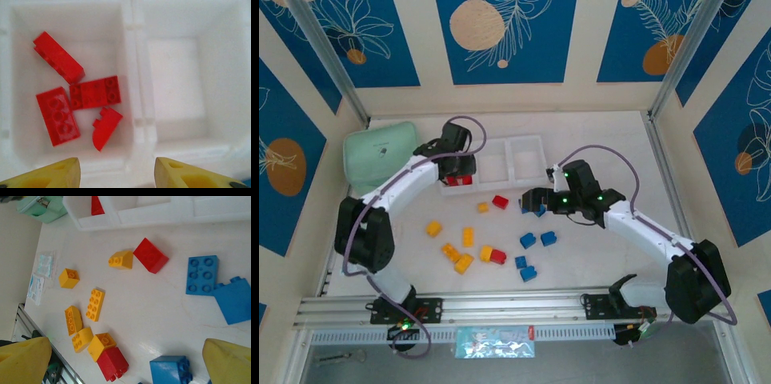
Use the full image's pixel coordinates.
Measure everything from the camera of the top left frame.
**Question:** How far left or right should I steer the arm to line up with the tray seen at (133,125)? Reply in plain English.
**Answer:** The TCP must translate sideways to align with the tray seen at (133,125), by 1.5 cm right.

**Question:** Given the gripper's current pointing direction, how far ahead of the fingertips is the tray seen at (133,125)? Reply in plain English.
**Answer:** The approach-axis offset between the TCP and the tray seen at (133,125) is 5.6 cm.

